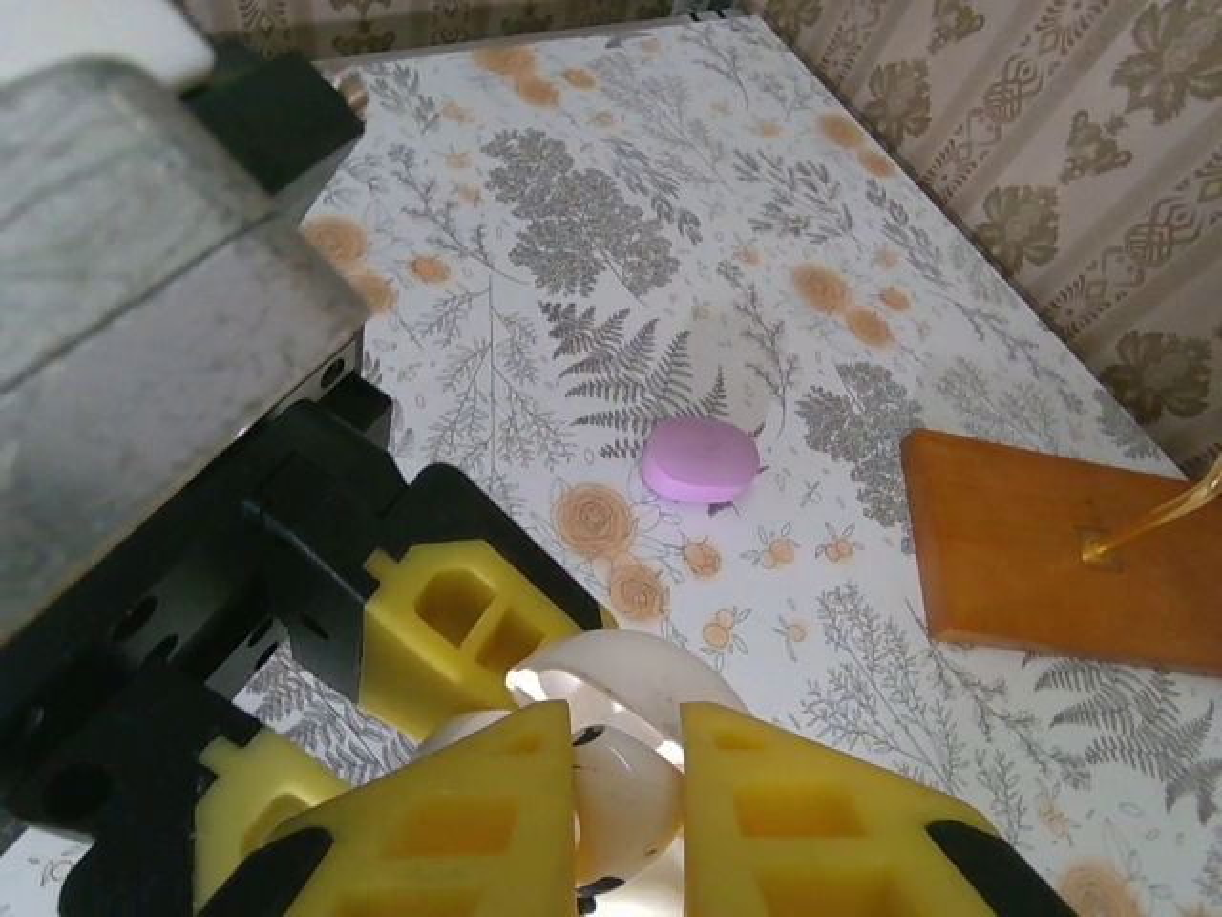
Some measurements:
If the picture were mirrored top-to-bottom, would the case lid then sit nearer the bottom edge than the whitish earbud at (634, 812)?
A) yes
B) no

A

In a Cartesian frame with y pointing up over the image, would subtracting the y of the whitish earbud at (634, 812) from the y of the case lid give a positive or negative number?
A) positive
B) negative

A

